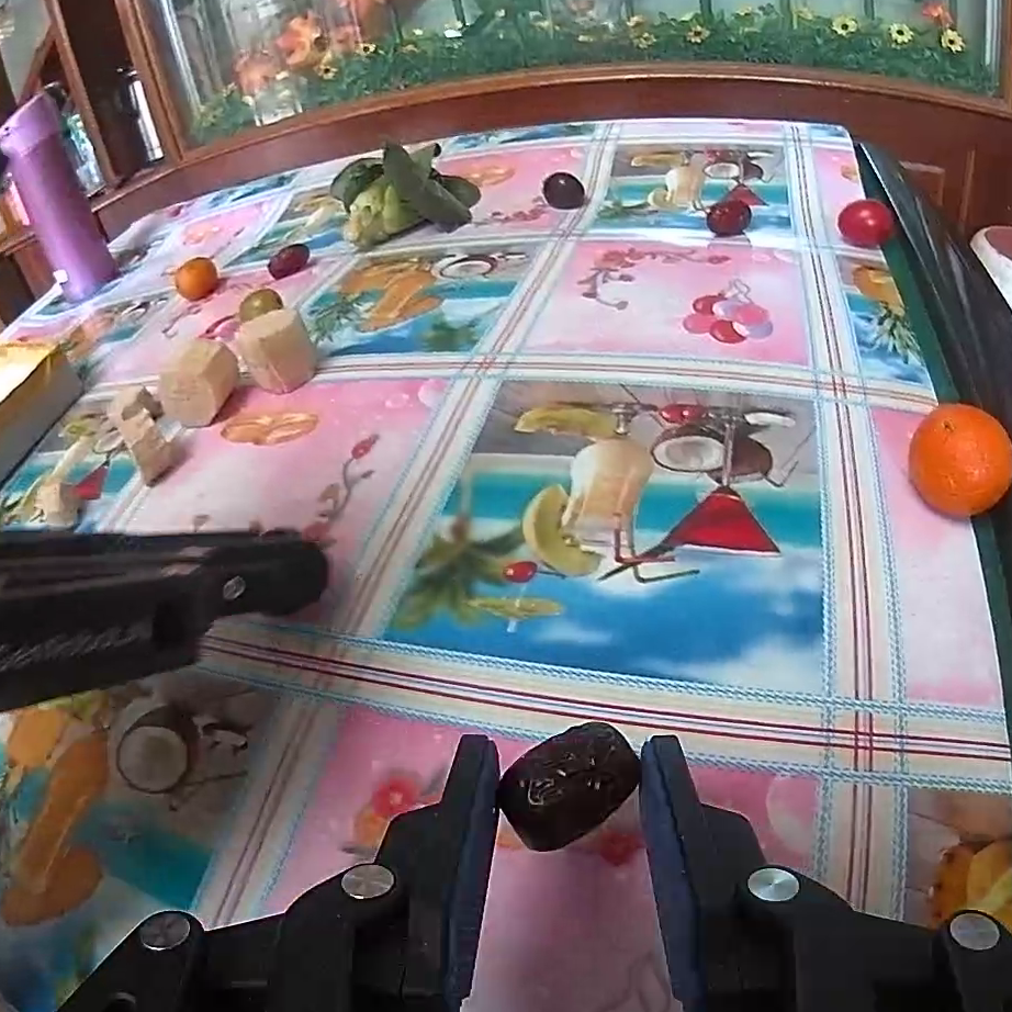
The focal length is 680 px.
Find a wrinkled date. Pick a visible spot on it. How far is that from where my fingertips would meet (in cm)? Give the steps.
Where the fingertips would meet: at (565, 766), depth ≈ 12.9 cm
Wrinkled date: at (574, 776), depth ≈ 11.3 cm
Forward = object depth − fingertip depth = 11.3 − 12.9 = -1.6 cm
Right of the fingertips ≈ 0.1 cm
Down from the fingertips ≈ -0.3 cm
Distance = √(forward² + right² + down²) = √((-1.6)² + 0.1² + (-0.3)²) = 1.6 cm
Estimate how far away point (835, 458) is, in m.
0.213
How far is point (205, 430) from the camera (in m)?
0.276
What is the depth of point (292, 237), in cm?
45.2
